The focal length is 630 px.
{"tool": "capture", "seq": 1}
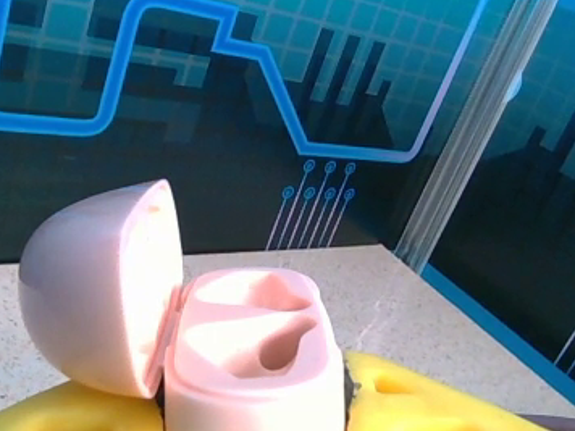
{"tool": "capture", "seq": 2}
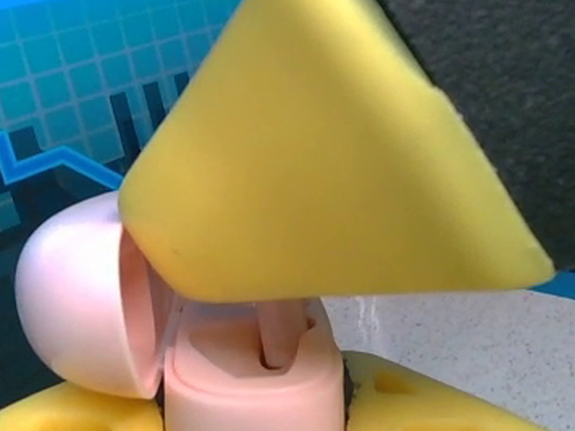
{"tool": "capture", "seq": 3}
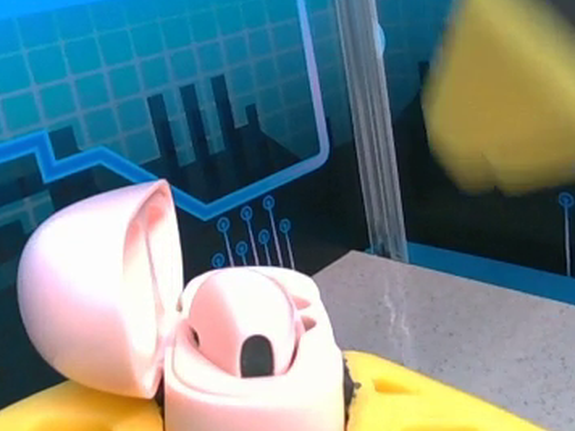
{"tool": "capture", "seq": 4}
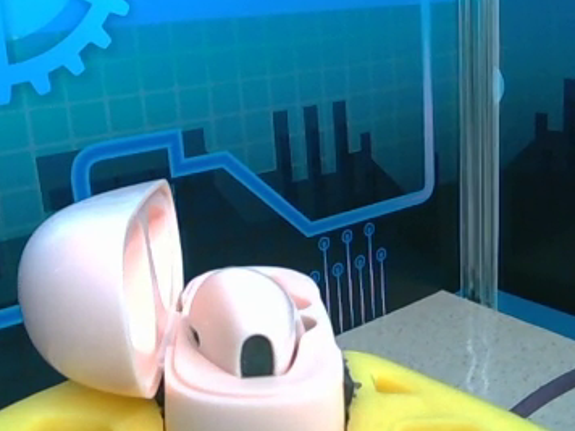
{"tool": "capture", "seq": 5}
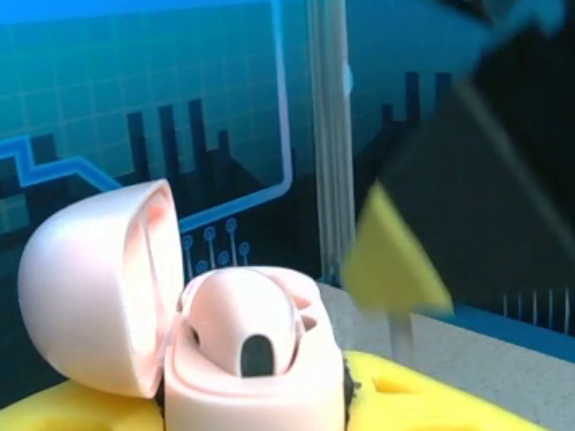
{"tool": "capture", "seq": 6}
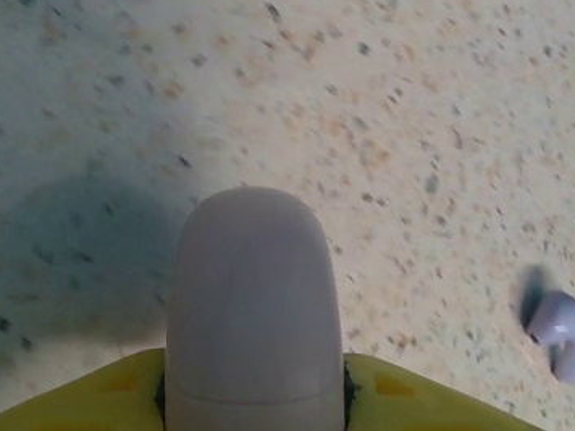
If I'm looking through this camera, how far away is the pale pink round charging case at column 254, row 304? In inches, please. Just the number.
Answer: 2.8
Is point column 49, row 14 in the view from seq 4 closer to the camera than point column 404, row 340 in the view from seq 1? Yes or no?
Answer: yes
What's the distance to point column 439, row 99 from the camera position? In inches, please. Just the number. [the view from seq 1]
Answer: 34.3
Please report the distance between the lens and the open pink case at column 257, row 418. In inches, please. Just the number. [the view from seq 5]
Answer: 2.7
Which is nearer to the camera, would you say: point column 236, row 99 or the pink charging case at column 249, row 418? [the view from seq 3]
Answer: pink charging case at column 249, row 418
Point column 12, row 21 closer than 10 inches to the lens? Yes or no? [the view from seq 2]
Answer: no
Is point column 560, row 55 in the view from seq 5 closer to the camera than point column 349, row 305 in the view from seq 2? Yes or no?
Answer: yes
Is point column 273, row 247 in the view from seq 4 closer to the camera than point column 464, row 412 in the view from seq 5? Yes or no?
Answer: no
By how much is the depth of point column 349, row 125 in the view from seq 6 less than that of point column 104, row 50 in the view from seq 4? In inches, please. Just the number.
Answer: 17.2
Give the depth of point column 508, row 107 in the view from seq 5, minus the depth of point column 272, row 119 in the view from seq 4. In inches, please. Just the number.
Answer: -21.6
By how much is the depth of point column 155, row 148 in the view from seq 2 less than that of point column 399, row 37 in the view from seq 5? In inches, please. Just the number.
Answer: 29.3
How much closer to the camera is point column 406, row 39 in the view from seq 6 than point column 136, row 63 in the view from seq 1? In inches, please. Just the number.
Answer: 17.1
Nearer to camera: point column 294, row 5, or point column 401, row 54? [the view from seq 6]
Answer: point column 294, row 5
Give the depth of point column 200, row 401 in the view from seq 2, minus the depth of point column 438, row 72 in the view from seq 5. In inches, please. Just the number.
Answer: -28.3
